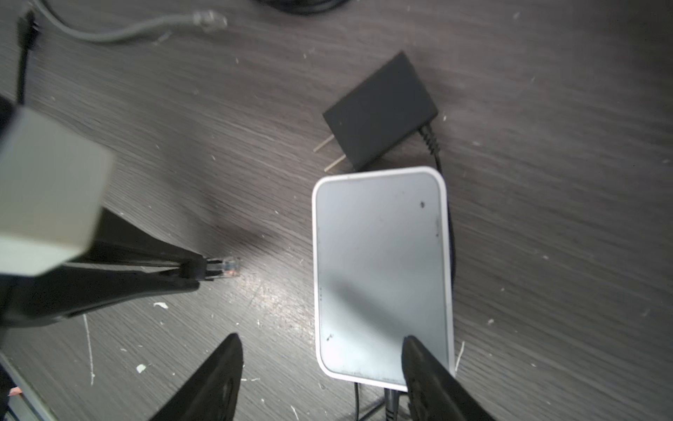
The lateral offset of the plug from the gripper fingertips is 5.7 cm left.
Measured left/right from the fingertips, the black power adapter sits 3.1 cm right.
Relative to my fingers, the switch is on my right.
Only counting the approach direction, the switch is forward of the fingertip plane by 3.7 cm.
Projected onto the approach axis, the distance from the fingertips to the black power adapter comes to 6.9 cm.
